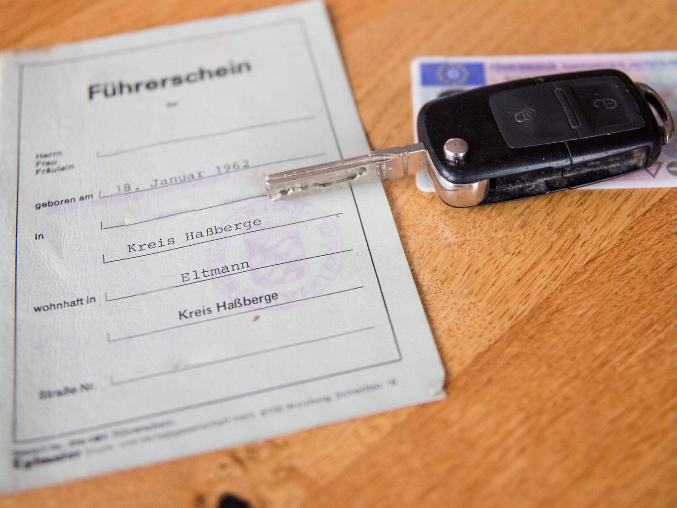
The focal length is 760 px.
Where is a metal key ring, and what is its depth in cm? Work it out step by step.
Location: (659, 110)
Edges: (644, 83), (672, 137)
Size in the image = sqrt((672 - 644)**2 + (137 - 83)**2) = 61 px
Real size ~ 1.8 cm
Distance from the camera = focal length * real size / size in the image = 760 * 1.8 / 61 = 22.4 cm
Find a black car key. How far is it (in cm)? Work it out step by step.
Location: (511, 141)
Edges: (266, 184), (671, 116)
Size in the image = sqrt((671 - 266)**2 + (184 - 116)**2) = 411 px
Real size ~ 11.4 cm
Distance from the camera = focal length * real size / size in the image = 760 * 11.4 / 411 = 21.1 cm
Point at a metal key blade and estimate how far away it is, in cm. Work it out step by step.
Location: (348, 172)
Edges: (265, 188), (428, 156)
Size in the image = sqrt((428 - 265)**2 + (188 - 156)**2) = 166 px
Real size ~ 4.7 cm
Distance from the camera = focal length * real size / size in the image = 760 * 4.7 / 166 = 21.5 cm
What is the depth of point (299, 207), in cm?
22.0
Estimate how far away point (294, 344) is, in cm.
20.1
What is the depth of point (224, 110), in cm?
23.9
